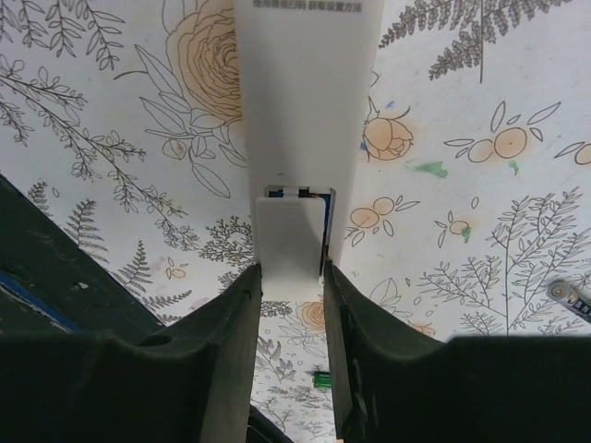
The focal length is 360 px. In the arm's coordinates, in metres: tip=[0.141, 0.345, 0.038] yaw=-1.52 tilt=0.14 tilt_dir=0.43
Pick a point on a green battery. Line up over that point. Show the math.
Green battery: at (320, 377)
Where the gripper would land: (292, 272)
Offset right in the picture ≈ 0.019 m
Offset up in the picture ≈ -0.148 m
Picture right, in the arm's axes = (cos(yaw), sin(yaw)) = (cos(-1.52), sin(-1.52)) = (0.051, -0.999)
Picture up, in the arm's axes = (-sin(yaw), cos(yaw)) = (0.999, 0.051)
Move = offset right × picture right + offset up × picture up = 0.019 × (0.051, -0.999) + (-0.148) × (0.999, 0.051) = (-0.147, -0.027) m
Target = tip + move = (0.141, 0.345) + (-0.147, -0.027) = (-0.006, 0.318) m
Distance to move = √((-0.147)² + (-0.027)²) = 0.149 m
Lined up before the move (within 0.02 m)? 0.149 ≥ 0.02, so no
